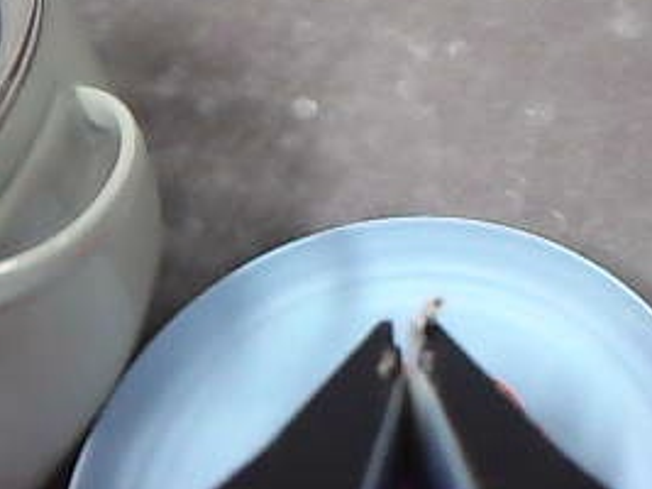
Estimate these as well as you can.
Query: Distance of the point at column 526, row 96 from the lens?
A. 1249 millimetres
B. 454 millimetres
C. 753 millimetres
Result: B
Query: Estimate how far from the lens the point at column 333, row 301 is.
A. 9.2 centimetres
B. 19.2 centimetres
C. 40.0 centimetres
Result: C
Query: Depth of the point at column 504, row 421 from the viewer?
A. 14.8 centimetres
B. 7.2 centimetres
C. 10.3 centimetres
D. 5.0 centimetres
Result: C
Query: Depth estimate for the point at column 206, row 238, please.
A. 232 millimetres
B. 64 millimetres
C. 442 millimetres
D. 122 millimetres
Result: C
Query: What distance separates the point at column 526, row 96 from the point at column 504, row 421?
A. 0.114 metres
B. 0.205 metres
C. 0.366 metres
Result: C
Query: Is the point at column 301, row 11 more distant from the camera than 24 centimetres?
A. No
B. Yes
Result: B
